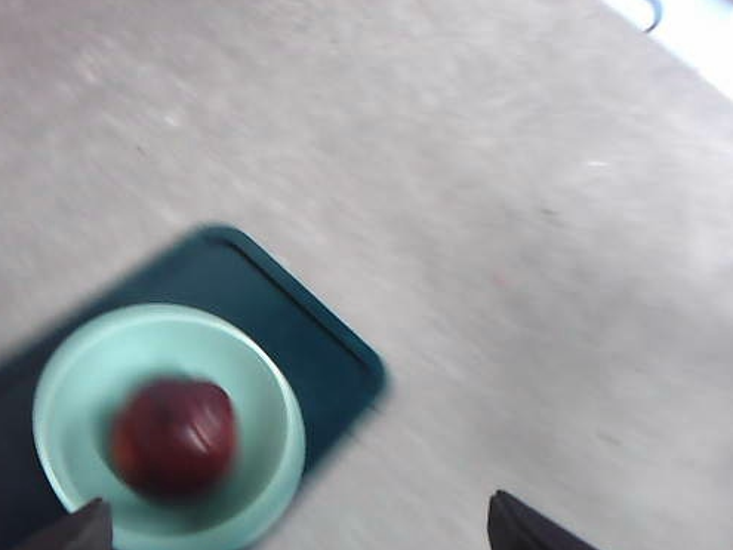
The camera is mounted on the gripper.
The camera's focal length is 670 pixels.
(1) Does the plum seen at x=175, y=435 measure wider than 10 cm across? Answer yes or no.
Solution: No.
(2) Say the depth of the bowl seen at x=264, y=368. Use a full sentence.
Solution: Seen from the camera, the bowl seen at x=264, y=368 lies at a depth of 35.3 cm.
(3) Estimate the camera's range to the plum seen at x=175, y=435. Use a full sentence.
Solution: The range from the camera to the plum seen at x=175, y=435 is 31.9 cm.
